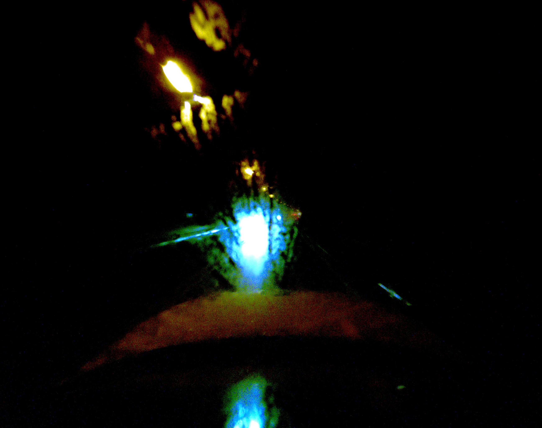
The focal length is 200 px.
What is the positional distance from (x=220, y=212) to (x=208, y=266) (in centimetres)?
1865

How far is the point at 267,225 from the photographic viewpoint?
85.0 ft

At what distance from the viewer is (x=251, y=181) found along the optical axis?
19996mm

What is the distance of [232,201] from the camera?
93.2 ft

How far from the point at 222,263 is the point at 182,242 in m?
5.97

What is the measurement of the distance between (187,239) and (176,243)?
1333 mm

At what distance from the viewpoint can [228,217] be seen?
26.7 metres

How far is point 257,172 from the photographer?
17.3 metres

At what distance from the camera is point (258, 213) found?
83.1 feet

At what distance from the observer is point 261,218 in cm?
2534

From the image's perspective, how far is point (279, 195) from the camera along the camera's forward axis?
4008cm

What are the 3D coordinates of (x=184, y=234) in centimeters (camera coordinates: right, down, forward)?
(-650, 153, 1453)

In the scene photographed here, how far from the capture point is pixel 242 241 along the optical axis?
11.4 meters

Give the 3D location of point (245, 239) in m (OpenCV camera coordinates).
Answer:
(-1.76, 1.60, 12.28)

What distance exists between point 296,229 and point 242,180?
24.1 ft

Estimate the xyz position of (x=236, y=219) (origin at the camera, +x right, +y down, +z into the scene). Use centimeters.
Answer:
(-576, 102, 3051)
